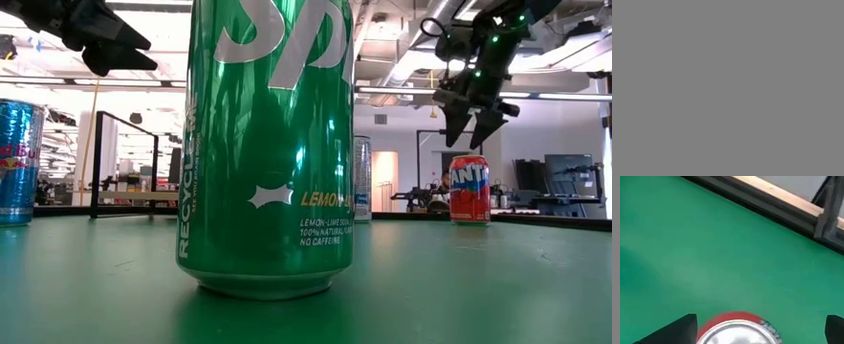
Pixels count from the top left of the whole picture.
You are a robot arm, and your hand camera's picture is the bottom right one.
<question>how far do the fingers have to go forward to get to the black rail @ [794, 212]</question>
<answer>around 18.7 cm</answer>
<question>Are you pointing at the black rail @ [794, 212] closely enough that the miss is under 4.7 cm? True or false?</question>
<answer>false</answer>
